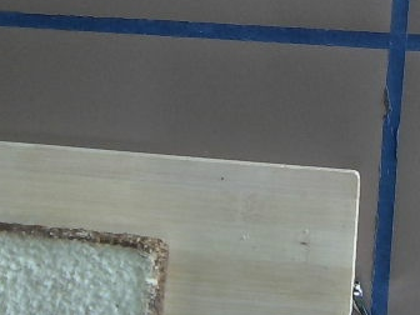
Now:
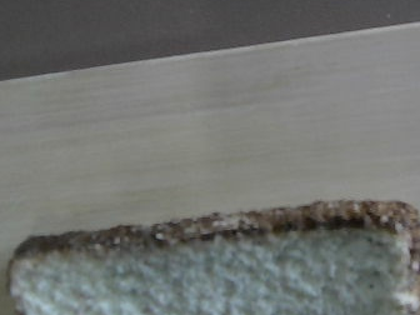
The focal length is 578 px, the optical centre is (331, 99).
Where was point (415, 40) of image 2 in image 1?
[189, 166]
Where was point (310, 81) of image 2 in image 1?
[139, 174]
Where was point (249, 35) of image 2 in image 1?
[121, 144]
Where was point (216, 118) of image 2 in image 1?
[94, 181]
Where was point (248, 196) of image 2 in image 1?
[100, 220]
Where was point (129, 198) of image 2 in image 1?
[47, 209]
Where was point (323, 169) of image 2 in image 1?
[136, 215]
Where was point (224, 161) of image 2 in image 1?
[93, 202]
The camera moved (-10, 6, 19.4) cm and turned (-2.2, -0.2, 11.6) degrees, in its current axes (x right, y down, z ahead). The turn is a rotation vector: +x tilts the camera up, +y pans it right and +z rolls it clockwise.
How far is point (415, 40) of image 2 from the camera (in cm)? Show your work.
In image 1: (189, 166)
Lens distortion: small
Corrected for the turn = (189, 166) rotated by (2.2, 0.2, -11.6) degrees = (206, 170)
Parallax in x = 206 − 415 = -209 px
Pixels from centre = 206 − 331 = -125 px
Depth = (focal length × move right − pixels from centre × move ahead) ÷ parallax = (578 × (-10) − (-125) × 19.4) ÷ (-209) = (-5780 − (-2425)) ÷ (-209) = -3355 ÷ (-209) = 16.1 cm
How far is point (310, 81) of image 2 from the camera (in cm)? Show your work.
In image 1: (139, 174)
Lens distortion: small
Corrected for the turn = (139, 174) rotated by (2.2, 0.2, -11.6) degrees = (159, 188)
Parallax in x = 159 − 310 = -151 px
Pixels from centre = 159 − 331 = -172 px
Depth = (focal length × move right − pixels from centre × move ahead) ÷ parallax = (578 × (-10) − (-172) × 19.4) ÷ (-151) = (-5780 − (-3336.8)) ÷ (-151) = -2443.2 ÷ (-151) = 16.2 cm
